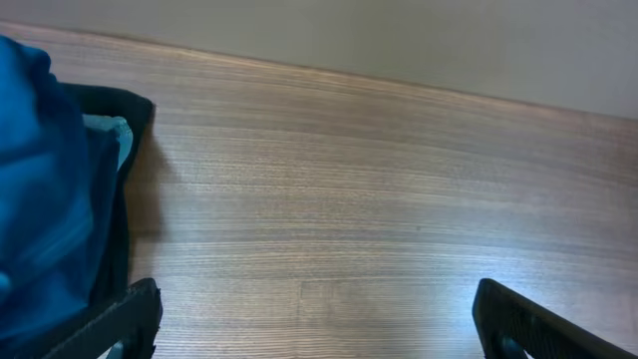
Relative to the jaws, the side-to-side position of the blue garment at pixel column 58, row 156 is 20.1 cm left.
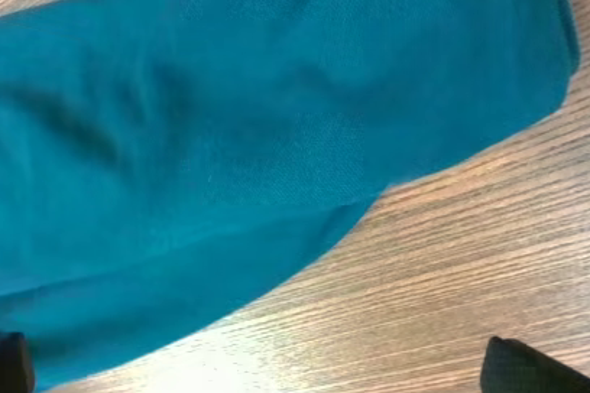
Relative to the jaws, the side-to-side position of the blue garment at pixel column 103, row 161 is 7.7 cm left.
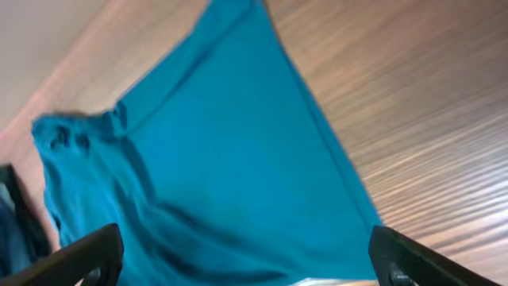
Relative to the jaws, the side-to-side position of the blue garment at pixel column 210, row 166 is 7.5 cm left.
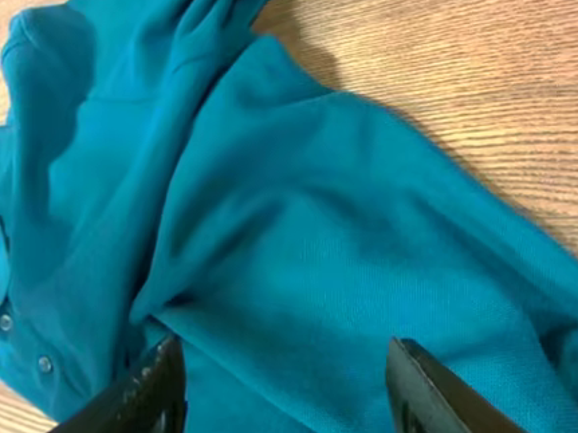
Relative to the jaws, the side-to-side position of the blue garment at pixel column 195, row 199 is 4.8 cm left.
